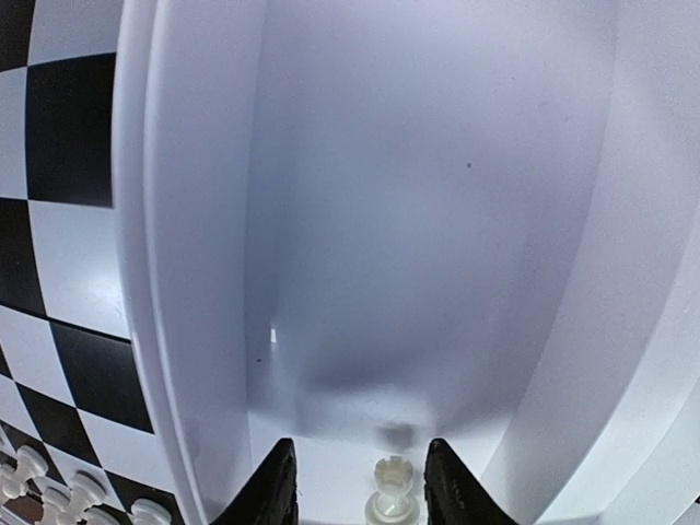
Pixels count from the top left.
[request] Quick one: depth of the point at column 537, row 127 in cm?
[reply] Somewhere near 6.7 cm.
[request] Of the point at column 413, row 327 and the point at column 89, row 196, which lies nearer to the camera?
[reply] Closer: the point at column 89, row 196
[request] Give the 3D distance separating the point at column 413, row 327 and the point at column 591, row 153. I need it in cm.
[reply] About 5.7 cm.
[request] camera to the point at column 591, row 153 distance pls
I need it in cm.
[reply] 6.8 cm or so.
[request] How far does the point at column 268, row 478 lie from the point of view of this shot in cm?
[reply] Depth: 7.1 cm.
